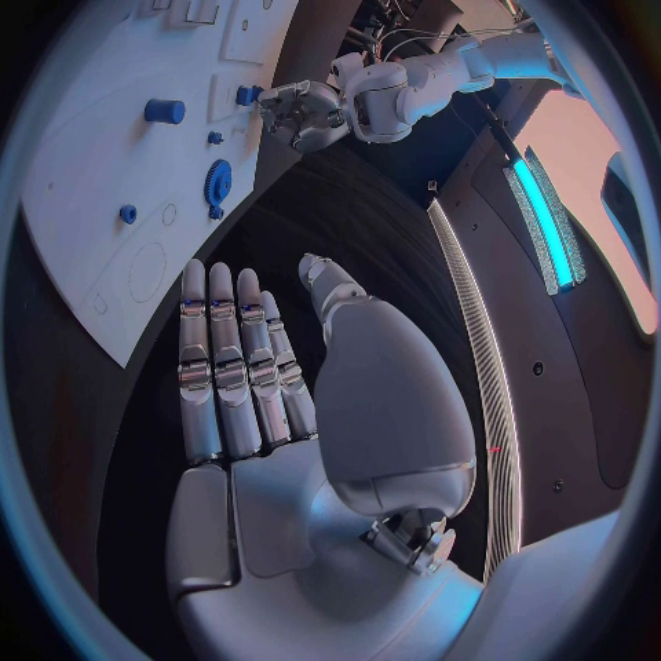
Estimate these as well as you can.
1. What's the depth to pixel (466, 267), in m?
1.637 m
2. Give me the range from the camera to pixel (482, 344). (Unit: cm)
116.0 cm
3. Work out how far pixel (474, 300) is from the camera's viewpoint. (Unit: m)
1.391 m
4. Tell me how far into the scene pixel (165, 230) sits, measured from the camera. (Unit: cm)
16.7 cm
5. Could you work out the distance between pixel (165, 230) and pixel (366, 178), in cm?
239.2 cm
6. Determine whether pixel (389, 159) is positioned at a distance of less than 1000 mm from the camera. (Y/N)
N
